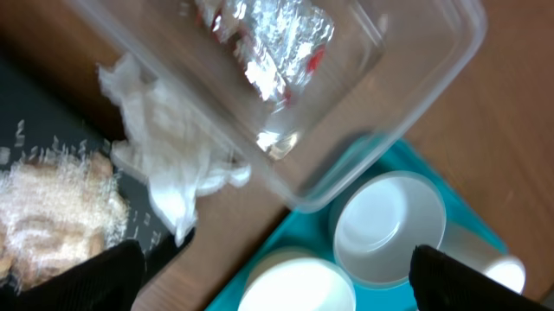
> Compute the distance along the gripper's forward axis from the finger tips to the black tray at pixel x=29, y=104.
The black tray at pixel x=29, y=104 is 0.151 m ahead.
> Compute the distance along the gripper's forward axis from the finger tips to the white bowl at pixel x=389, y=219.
The white bowl at pixel x=389, y=219 is 0.186 m ahead.
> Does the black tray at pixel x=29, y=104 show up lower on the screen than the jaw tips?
No.
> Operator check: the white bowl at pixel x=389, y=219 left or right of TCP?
Going by the photo, right.
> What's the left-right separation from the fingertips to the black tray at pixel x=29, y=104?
About 0.202 m left, I think.
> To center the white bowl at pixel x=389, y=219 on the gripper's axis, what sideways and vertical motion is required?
Go 0.129 m right and 0.135 m down.
